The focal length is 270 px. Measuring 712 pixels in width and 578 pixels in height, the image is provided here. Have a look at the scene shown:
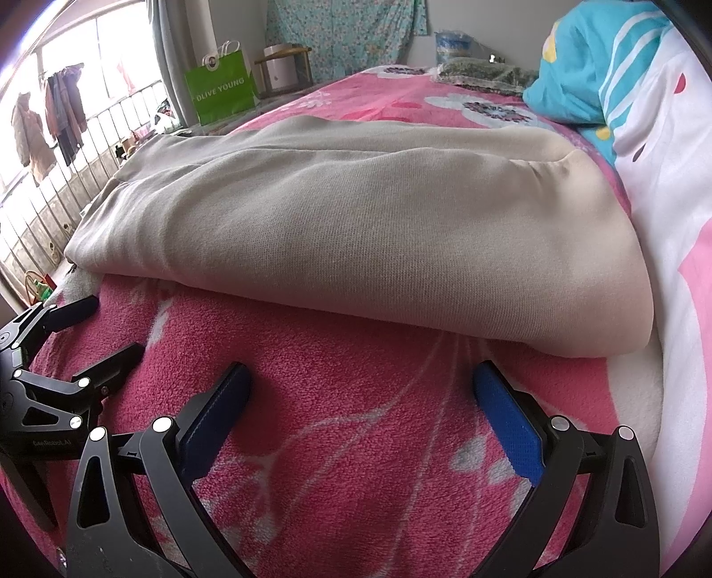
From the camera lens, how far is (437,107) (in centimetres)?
36.5

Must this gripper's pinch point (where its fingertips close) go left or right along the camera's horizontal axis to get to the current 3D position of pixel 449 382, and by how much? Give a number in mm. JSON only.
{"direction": "right", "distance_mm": 39}

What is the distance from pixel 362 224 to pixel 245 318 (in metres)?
0.08

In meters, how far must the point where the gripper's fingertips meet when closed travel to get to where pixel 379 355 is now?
0.008

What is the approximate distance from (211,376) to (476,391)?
0.414 feet

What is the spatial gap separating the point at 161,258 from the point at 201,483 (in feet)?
0.39

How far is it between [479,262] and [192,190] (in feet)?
0.51

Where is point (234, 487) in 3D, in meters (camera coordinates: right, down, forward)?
(-0.056, 0.086, 0.086)

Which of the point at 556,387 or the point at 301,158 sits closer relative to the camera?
the point at 556,387

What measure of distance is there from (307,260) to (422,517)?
4.58 inches

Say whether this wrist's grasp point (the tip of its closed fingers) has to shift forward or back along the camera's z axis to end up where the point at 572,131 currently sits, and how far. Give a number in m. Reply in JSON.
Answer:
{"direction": "forward", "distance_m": 0.247}

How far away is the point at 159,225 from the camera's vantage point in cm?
12.2

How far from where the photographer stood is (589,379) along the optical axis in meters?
0.11

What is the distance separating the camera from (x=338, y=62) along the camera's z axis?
4.748 ft

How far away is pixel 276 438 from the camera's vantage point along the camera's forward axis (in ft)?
0.34

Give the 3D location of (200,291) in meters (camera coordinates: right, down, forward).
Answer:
(-0.098, 0.001, 0.144)

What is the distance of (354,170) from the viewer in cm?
12.9

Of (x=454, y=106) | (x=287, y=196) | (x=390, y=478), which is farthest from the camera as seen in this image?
(x=454, y=106)

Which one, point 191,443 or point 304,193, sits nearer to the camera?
point 191,443

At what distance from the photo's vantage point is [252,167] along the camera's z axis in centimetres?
14.4

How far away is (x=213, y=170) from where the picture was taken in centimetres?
13.9

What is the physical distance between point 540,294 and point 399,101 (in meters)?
0.42

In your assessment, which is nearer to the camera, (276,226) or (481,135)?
(276,226)

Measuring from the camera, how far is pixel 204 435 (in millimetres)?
74

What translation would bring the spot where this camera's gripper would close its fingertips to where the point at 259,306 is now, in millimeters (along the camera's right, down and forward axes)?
(-57, -28, 11)

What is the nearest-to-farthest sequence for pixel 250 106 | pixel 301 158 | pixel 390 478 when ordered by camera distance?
pixel 390 478
pixel 301 158
pixel 250 106

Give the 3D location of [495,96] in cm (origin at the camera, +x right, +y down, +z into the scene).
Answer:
(32.0, -46.9, 48.5)
